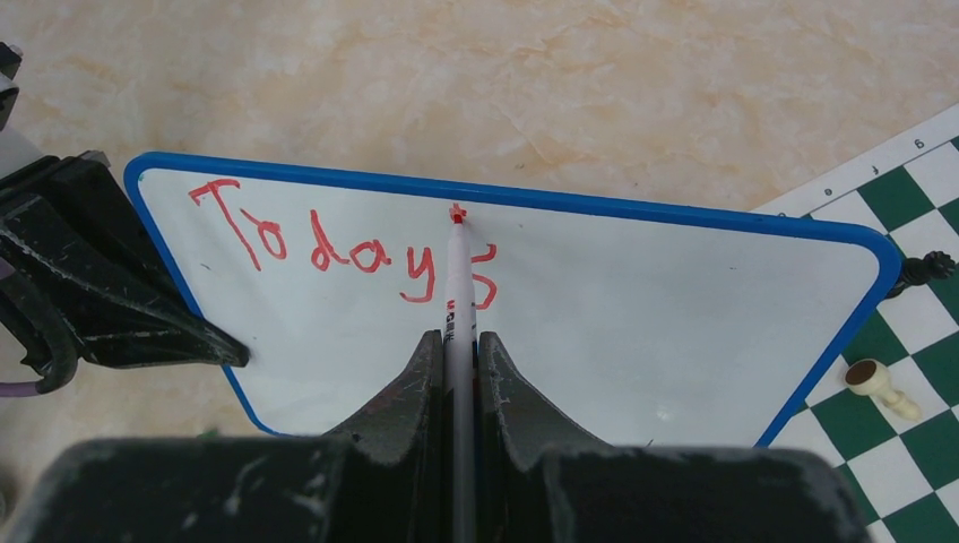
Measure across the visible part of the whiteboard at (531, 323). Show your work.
Actual span ≈ 30.2 cm
Edges: (180, 289), (837, 354)
Apparent span = √((837 - 180)² + (354 - 289)²) = 660 px
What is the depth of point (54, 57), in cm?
44.2
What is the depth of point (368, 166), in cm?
38.6
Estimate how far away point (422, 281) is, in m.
0.21
